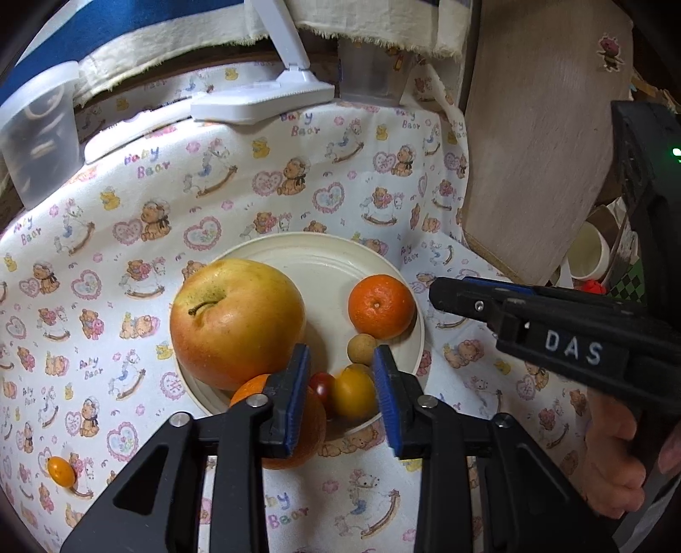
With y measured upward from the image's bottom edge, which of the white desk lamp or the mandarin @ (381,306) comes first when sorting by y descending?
the white desk lamp
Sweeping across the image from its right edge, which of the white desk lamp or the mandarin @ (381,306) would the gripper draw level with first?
the mandarin
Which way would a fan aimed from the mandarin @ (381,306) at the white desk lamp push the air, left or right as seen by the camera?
left
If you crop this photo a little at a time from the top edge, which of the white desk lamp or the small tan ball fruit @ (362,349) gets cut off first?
the white desk lamp
